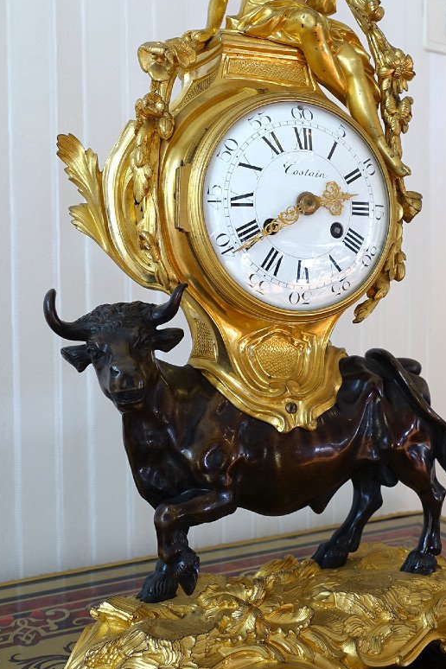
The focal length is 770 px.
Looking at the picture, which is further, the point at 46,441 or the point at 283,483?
the point at 46,441

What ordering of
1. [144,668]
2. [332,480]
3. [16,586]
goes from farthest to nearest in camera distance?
1. [16,586]
2. [332,480]
3. [144,668]

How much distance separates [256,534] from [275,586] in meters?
0.51

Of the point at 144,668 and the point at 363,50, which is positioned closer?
the point at 144,668

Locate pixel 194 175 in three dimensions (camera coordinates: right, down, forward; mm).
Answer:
(-27, -154, 744)

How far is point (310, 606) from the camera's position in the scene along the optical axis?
0.78m

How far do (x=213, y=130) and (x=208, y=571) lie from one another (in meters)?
0.64

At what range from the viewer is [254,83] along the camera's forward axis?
0.81m

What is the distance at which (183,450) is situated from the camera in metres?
0.75

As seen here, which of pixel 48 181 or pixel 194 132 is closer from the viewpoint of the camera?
pixel 194 132

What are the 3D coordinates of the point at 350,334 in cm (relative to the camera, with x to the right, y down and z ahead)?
(23, 0, 137)

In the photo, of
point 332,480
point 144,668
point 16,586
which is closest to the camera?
point 144,668

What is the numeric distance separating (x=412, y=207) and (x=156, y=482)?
41cm

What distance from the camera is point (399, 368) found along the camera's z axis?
84 cm

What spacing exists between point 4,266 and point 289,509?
23.1 inches

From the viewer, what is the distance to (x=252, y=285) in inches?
30.1

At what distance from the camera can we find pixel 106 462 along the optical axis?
1.23 metres

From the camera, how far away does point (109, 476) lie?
1.23 metres

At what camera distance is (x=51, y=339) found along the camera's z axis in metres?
1.18

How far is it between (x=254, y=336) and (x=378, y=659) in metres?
0.33

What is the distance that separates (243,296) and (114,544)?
2.08ft

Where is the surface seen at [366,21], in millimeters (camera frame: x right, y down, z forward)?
(162, -354, 859)

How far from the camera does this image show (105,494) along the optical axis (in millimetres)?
1229
